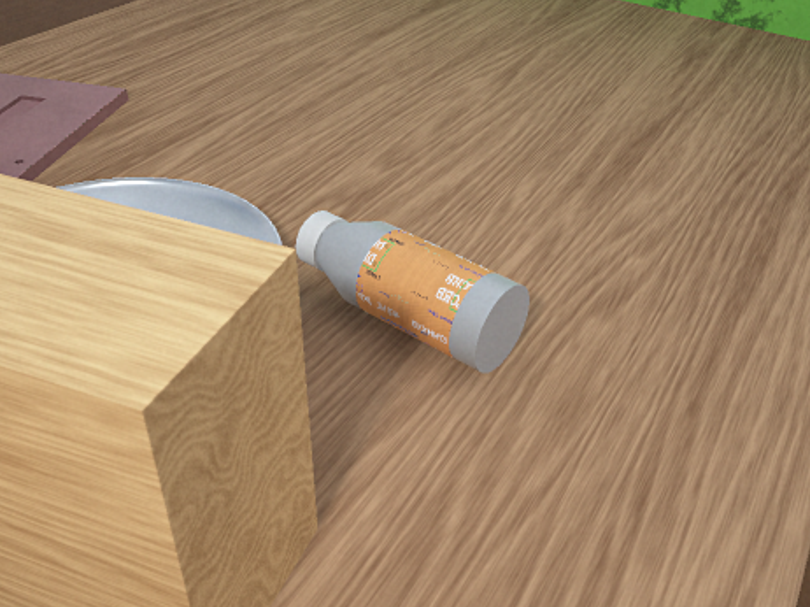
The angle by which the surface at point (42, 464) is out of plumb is 0°.
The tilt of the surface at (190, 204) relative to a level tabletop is 20°.
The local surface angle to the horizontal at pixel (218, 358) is 90°.
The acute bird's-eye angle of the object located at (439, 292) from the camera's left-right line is 39°.
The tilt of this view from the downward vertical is 52°.
